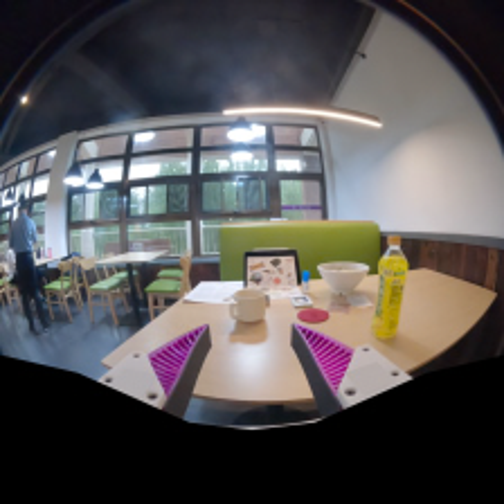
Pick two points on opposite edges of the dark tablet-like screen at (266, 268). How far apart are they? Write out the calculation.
Physical size ~ 24.4 cm
Edge pixels: (244, 268), (298, 268)
Size in the image = 298 - 244 = 54 px
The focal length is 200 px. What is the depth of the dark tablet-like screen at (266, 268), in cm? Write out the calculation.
Depth = focal length * physical size / size in the image = 200 * 24.4 / 54 = 90.4 cm
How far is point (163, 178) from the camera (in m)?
2.748
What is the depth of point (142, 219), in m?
2.805
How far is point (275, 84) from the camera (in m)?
1.685
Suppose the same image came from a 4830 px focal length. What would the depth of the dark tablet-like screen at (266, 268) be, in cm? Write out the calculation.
Depth = focal length * physical size / size in the image = 4830 * 24.4 / 54 = 2182.4 cm
